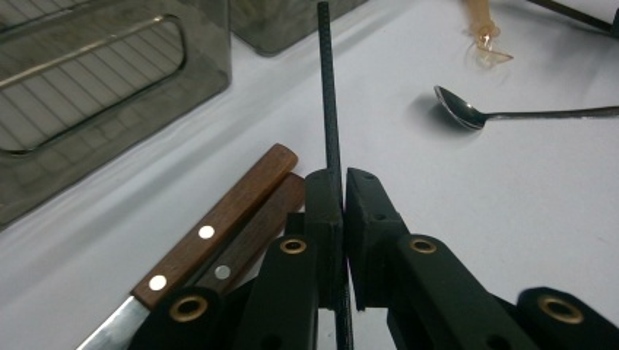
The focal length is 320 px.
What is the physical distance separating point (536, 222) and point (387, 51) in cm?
15.9

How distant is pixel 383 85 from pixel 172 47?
5.64 inches

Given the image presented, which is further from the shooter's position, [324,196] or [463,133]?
[463,133]

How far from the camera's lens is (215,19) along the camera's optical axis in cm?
15.8

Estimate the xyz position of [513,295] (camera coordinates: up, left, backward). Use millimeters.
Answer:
(-62, -106, -163)

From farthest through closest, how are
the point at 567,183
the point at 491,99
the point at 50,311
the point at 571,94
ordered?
the point at 571,94 → the point at 491,99 → the point at 567,183 → the point at 50,311

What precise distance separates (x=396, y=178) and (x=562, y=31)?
28.0cm

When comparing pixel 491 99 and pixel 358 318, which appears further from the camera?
pixel 491 99

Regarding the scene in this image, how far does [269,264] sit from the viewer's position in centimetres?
6.5

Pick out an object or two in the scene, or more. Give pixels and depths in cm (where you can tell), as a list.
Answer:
- wooden-handled knife [221,222]: 14.8 cm
- thin black rod [332,110]

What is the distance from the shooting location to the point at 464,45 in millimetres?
273

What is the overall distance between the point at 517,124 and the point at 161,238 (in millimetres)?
247

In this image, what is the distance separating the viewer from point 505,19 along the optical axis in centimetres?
31.0

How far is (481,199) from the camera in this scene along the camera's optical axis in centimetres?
19.2

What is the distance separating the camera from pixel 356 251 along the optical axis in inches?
3.24

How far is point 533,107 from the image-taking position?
0.805 feet

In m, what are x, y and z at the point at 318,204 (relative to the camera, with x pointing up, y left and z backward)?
(-0.008, -0.003, -0.086)

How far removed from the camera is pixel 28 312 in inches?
4.96
